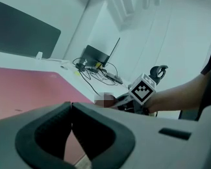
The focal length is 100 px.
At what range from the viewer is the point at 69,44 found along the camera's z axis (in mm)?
1062

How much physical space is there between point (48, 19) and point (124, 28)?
5.413 feet

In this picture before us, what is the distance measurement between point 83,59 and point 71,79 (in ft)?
1.797

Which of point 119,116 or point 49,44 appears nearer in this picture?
point 119,116

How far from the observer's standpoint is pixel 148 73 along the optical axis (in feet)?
6.363

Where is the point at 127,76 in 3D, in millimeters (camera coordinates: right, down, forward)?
(435, -151, 2013)

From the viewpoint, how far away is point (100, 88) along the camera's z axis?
0.752 metres

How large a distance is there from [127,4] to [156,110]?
6.302ft

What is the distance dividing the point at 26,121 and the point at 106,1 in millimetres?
1341

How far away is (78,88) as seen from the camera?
531 mm

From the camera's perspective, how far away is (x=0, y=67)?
0.232 meters

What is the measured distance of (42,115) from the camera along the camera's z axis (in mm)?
73

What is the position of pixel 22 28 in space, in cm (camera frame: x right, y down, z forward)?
(-42.7, -27.8, 32.9)

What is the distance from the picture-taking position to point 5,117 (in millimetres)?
148

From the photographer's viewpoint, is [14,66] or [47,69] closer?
[14,66]

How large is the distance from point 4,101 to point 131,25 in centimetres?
225.6

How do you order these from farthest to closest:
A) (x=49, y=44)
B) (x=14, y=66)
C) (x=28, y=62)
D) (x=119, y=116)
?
(x=49, y=44) > (x=28, y=62) > (x=14, y=66) > (x=119, y=116)

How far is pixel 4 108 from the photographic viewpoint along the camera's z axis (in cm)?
16.0

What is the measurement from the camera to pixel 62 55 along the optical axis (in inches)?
41.59

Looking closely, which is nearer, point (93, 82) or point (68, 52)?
point (93, 82)

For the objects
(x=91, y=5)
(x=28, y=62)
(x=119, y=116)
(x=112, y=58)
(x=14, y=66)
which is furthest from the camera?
(x=112, y=58)

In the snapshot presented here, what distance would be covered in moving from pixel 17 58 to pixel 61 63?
0.388 m

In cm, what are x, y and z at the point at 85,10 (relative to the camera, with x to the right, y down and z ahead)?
(-19.7, -89.9, 96.7)
